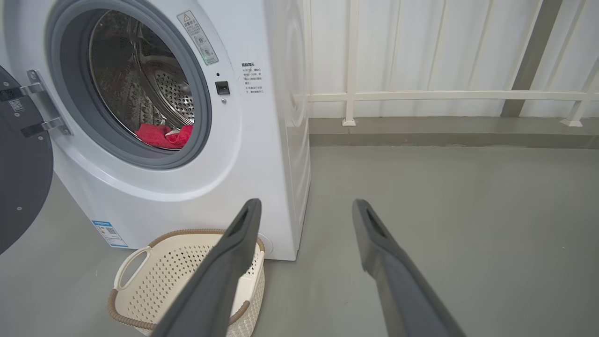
Prompt: I want to know how far the surface at (156, 208) is from the camera. Give it in cm.
Response: 58 centimetres

Prompt: Where along the depth axis is the surface at (546, 149), counting from the camera (cm)?
Response: 108 centimetres

Prompt: Now determine: the surface at (223, 245) or the surface at (414, 72), which is farther from the camera?
Response: the surface at (414, 72)

Prompt: Who is nearer to the camera, the surface at (399, 18) or the surface at (259, 74)?
Response: the surface at (259, 74)

Prompt: distance the surface at (546, 149) and the surface at (168, 70)
Give it in cm.
Response: 172 centimetres

Prompt: What's the z-distance of the surface at (168, 70) from the camera (cm)?
Response: 77 centimetres

